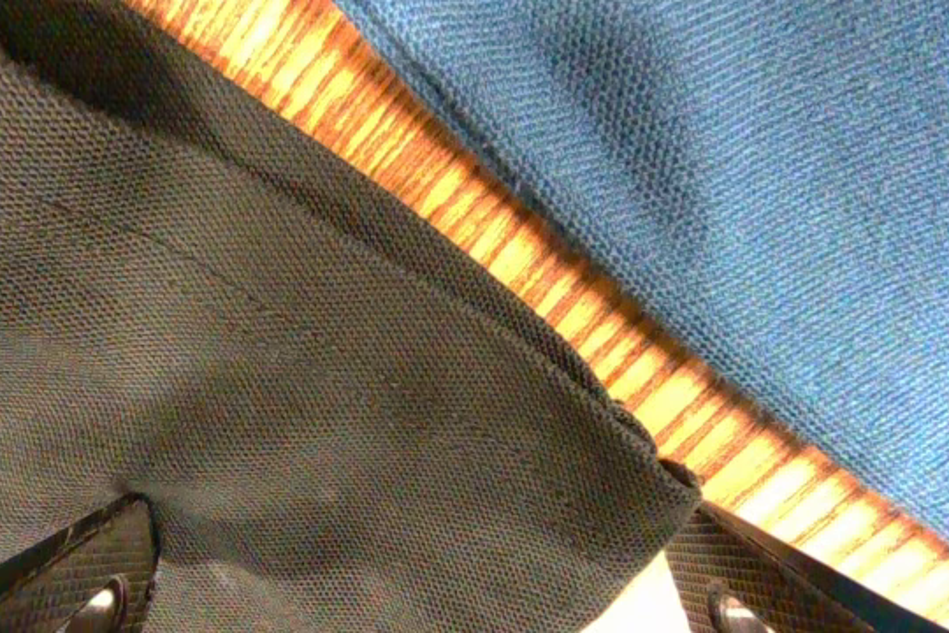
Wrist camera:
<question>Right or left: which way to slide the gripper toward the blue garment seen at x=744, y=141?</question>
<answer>Right</answer>
